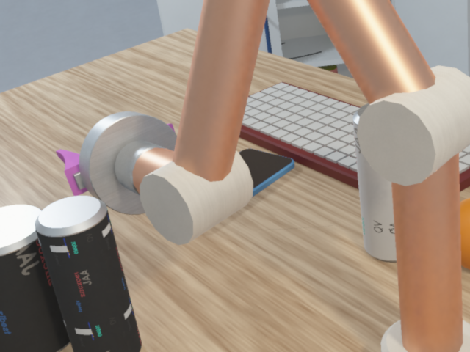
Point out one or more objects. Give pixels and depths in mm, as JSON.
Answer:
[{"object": "can", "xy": [87, 275], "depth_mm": 573}]

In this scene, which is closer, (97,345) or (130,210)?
(97,345)

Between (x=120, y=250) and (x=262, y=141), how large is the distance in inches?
9.22

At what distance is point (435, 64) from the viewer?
6.207 ft

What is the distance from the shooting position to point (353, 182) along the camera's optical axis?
2.666 feet

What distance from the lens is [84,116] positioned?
110.4cm

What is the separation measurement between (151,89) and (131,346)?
0.60 m

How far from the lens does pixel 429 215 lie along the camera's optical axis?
47.6 cm

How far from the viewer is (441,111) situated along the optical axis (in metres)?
0.44

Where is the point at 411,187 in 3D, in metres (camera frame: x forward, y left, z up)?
(0.471, -0.104, -0.007)

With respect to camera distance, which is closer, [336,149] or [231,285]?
[231,285]

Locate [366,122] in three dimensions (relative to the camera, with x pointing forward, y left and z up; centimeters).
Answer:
(46.2, -7.6, 3.1)

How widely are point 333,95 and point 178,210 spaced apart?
1.840 ft

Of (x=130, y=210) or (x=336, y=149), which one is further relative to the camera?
(x=336, y=149)

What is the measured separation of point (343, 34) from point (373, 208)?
0.24 metres

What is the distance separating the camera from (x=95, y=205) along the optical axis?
0.58 meters

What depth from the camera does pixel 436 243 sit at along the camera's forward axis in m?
0.49

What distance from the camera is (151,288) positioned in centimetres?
71.2
